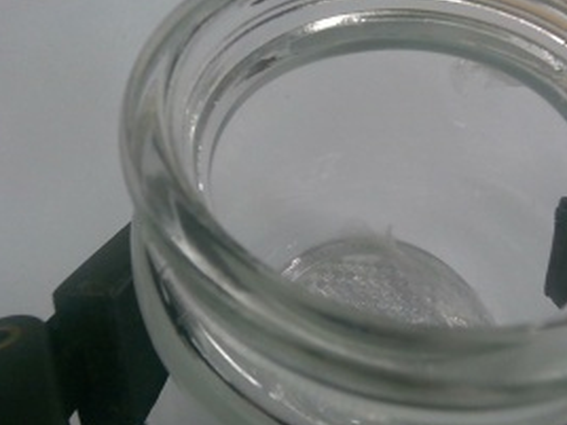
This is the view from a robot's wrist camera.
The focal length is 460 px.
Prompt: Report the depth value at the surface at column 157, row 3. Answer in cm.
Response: 23 cm

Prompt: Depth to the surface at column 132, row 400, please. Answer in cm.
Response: 7 cm

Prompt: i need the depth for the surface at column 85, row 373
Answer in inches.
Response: 3 in

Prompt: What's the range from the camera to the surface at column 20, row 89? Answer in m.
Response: 0.20 m

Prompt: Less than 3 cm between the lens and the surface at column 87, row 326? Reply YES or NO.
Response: NO

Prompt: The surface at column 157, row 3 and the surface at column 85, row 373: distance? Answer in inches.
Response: 8 in

